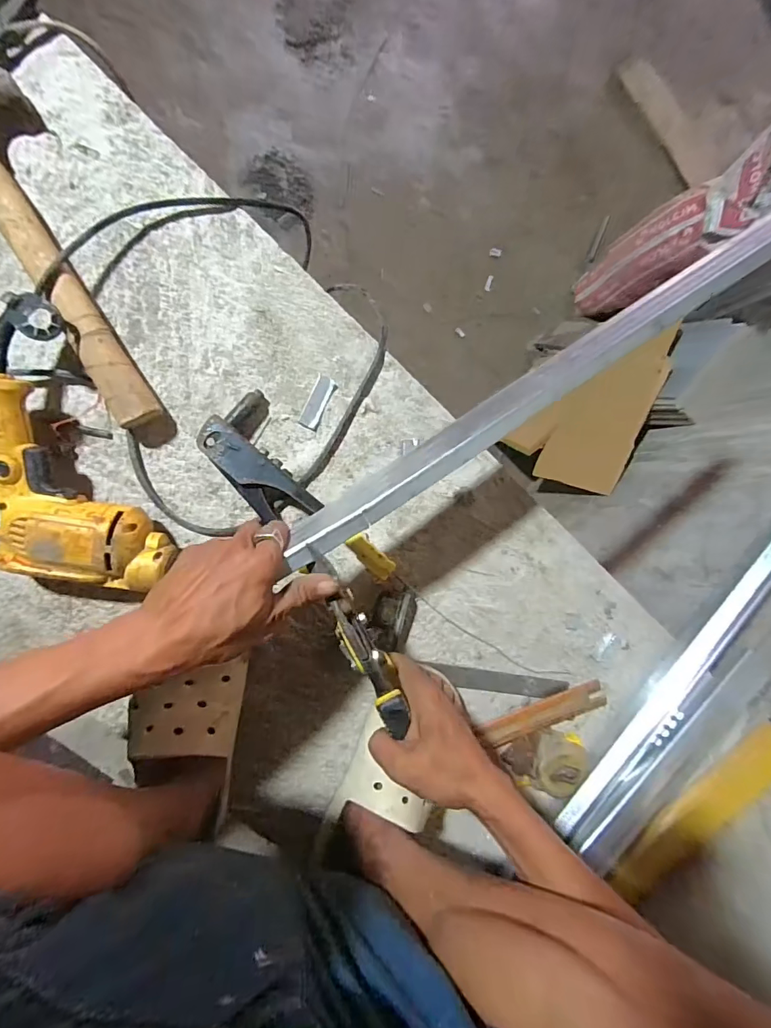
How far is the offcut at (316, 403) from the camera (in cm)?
47.0
